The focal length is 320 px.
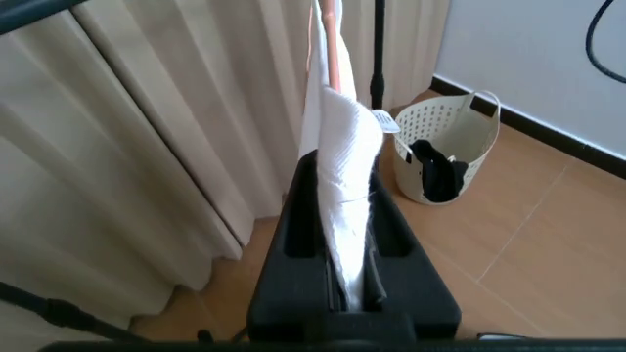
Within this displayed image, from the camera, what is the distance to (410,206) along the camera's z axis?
1.422m

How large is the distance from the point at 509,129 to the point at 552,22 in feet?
1.761

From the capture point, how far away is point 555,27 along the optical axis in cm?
123.5

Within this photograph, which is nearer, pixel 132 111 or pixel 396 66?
pixel 132 111

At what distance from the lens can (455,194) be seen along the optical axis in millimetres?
1067

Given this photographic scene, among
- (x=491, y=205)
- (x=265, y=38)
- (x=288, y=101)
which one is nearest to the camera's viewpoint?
(x=265, y=38)

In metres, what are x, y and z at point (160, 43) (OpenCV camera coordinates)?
(-0.350, -0.311, 0.746)

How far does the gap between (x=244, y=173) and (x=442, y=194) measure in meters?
0.700

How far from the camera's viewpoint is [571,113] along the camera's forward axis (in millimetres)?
1376

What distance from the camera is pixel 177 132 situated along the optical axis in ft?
2.816

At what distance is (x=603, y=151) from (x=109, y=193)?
187.5 cm

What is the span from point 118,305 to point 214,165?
25.15 inches

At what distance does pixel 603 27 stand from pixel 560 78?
0.757 feet

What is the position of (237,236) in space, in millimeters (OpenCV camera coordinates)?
(-291, 240, 1276)

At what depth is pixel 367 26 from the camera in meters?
1.165

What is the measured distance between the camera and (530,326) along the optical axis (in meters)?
1.070

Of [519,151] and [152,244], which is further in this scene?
[519,151]

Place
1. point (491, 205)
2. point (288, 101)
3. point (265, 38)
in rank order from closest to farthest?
point (265, 38) < point (288, 101) < point (491, 205)

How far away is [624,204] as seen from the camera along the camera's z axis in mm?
1298

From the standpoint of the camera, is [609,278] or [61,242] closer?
[61,242]

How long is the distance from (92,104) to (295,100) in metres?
0.640

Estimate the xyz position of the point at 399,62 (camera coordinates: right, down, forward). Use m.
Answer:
(0.415, -0.530, 1.483)

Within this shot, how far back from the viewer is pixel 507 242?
1.264 metres
